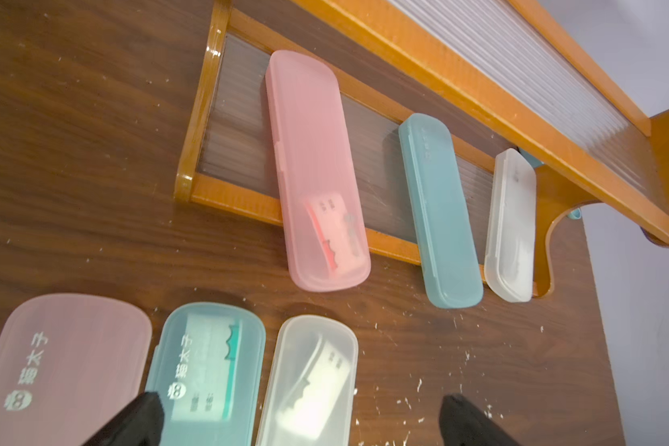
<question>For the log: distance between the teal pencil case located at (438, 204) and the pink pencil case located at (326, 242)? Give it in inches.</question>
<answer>6.4 inches</answer>
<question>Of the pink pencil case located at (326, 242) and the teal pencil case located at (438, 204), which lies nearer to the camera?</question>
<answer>The pink pencil case</answer>
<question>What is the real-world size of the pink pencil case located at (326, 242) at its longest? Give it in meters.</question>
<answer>0.224 meters</answer>
